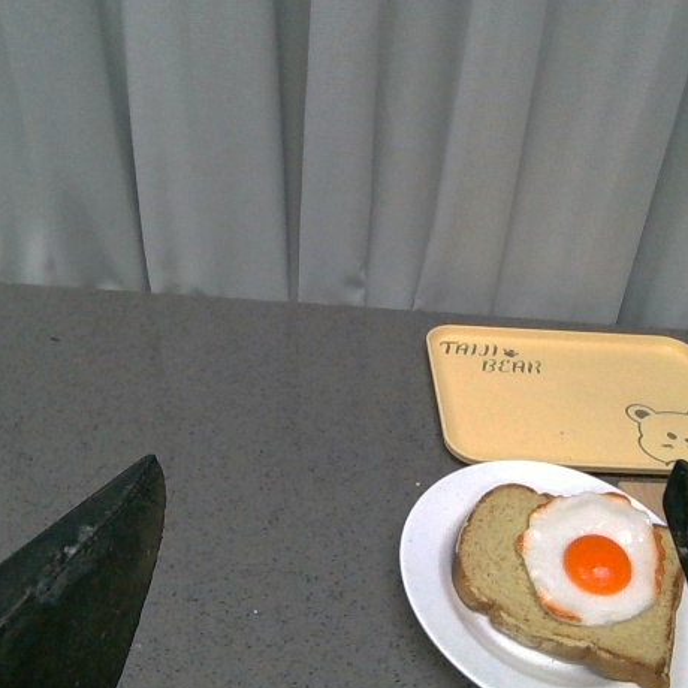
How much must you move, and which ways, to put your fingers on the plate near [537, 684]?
The fingertips need to go 9.3 cm right, 25.5 cm down and 12.1 cm forward.
